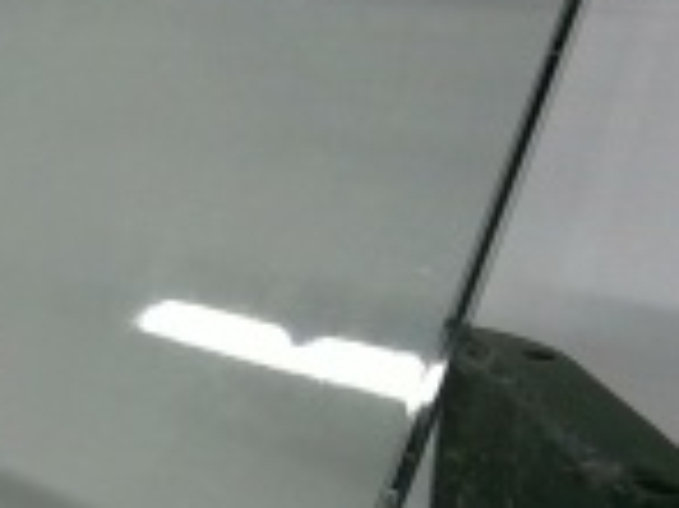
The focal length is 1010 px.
what is distance of the point at (25, 99) to the camera
Answer in centimeters. Tell me briefly.
Answer: Close to 18.2cm.
Can you tell how far the point at (394, 182) is from the camera, in centimeters? Tell me briefly.
Answer: That's 14.9cm.
Report the depth value at the point at (524, 200). Answer in centimeters. Tell me briefly.
Answer: It's roughly 14.1cm from the lens.
Has the point at (348, 131) got more than 9cm of space between it and the camera? Write 1 for yes and 0 for no.
Answer: 1
I need to know which of the point at (575, 422) and the point at (385, 482) is farther from the camera. Tell me briefly.
Answer: The point at (385, 482) sits farther back.
What's the distance from my viewpoint to the point at (233, 501), in centimeters? Tell me briefly.
Answer: Close to 14.2cm.
Judging from the image, how far is the point at (25, 99) from the point at (348, 131), in centimeters? Tell me briefly.
Answer: Best guess: 6.6cm.
